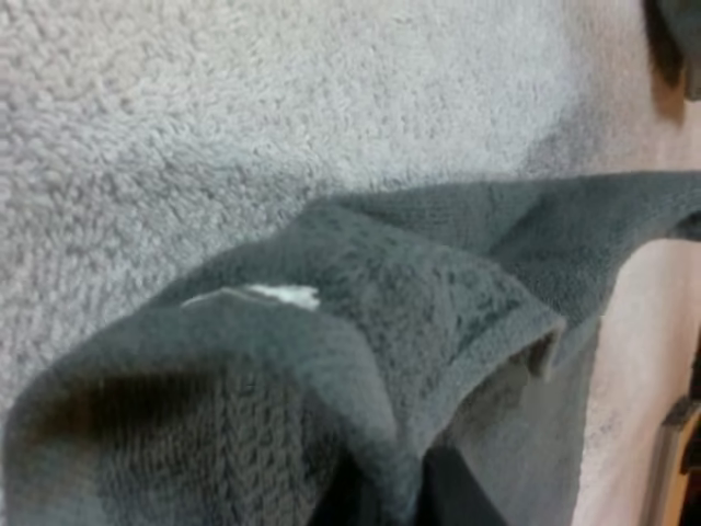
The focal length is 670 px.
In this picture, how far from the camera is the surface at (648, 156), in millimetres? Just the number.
387
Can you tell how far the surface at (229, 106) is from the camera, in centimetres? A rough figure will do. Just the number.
14
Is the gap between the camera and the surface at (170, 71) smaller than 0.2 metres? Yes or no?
Yes.
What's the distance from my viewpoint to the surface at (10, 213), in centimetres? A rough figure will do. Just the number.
11
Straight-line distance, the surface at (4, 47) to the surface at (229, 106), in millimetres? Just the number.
46
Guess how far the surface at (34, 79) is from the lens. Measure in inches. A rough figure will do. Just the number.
4
